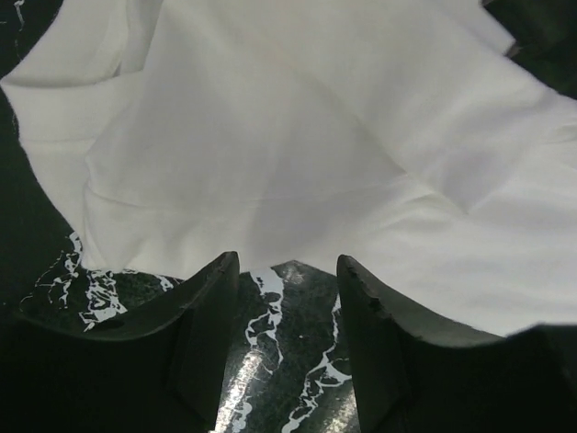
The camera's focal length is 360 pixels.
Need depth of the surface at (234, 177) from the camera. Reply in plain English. From the lens, the surface at (234, 177) is about 17.8 centimeters away.
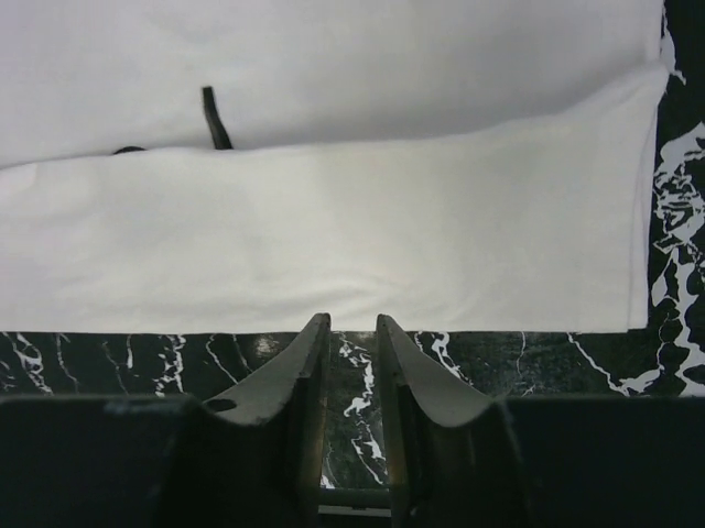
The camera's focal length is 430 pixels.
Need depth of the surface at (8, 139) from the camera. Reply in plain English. From the lens, the surface at (8, 139) is about 27.1 centimeters away.
